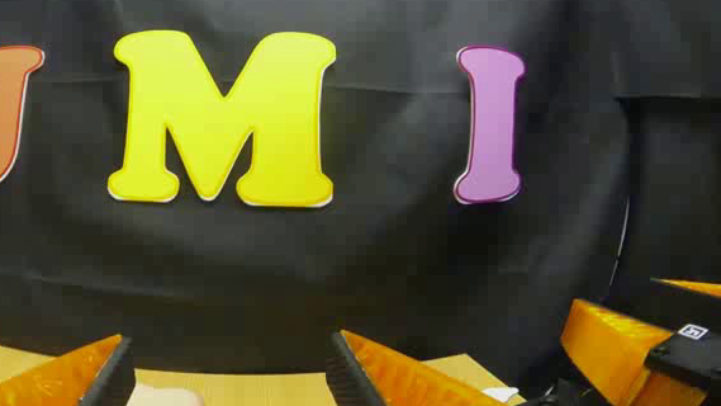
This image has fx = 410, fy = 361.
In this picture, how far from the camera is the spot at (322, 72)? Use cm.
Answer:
57.7 centimeters
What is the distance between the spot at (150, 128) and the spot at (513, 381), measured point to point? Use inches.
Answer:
36.4 inches
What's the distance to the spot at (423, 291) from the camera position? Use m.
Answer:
0.673 meters
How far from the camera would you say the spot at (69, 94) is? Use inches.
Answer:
17.9 inches
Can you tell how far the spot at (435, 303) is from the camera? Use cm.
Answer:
68.6 centimeters
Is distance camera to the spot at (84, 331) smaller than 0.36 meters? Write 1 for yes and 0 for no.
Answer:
0
